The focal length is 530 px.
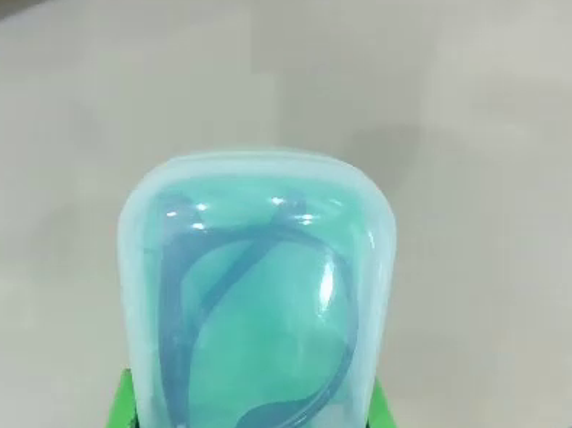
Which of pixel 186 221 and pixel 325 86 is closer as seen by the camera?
pixel 186 221

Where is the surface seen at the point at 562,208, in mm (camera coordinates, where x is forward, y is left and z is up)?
(268, -155, 6)

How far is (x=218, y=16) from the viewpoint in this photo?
22.1 cm

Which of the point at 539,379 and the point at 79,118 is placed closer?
the point at 79,118

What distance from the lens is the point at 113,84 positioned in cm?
22.8

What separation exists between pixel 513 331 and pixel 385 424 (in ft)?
0.689

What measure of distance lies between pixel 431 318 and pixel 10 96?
9.92 inches

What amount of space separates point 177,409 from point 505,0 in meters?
0.227

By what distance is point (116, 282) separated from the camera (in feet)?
0.873

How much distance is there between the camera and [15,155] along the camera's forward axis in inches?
9.30

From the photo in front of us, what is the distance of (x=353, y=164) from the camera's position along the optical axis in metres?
0.251

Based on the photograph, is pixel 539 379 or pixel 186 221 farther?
pixel 539 379

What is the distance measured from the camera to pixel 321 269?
0.114 m

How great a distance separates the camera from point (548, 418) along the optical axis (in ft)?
1.082

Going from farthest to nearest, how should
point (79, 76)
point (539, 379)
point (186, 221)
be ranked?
point (539, 379), point (79, 76), point (186, 221)

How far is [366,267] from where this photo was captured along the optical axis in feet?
0.379

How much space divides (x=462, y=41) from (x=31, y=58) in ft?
0.660

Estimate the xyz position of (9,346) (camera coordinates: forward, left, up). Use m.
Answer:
(0.277, 0.165, -0.076)

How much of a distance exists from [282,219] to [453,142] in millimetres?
166

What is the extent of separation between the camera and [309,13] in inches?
8.79

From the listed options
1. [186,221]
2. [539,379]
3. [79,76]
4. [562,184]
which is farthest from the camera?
[539,379]

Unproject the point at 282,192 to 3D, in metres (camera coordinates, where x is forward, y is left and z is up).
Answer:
(0.111, 0.001, 0.005)

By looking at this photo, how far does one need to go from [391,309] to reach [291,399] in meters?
0.176
